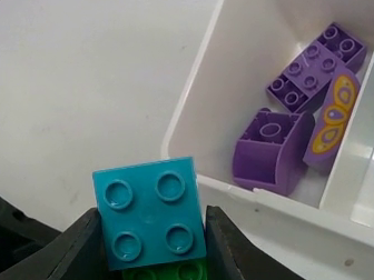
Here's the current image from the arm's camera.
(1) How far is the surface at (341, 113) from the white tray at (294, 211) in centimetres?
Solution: approx. 9 cm
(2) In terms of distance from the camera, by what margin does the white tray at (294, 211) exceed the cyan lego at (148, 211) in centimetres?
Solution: approx. 7 cm
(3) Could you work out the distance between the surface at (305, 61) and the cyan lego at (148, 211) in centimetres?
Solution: approx. 21 cm
